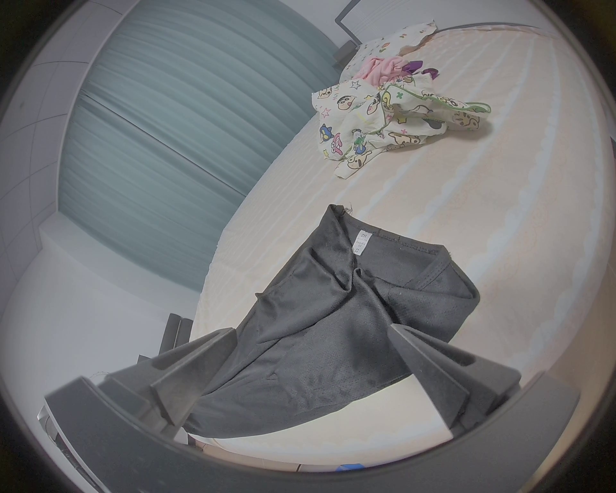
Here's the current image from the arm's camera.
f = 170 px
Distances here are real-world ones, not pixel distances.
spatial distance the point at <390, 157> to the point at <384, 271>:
19cm.
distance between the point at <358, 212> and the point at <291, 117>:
152cm.
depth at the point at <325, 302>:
18cm.
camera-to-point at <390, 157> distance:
23cm.
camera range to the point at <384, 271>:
16cm.
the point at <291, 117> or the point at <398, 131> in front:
The point at <398, 131>.
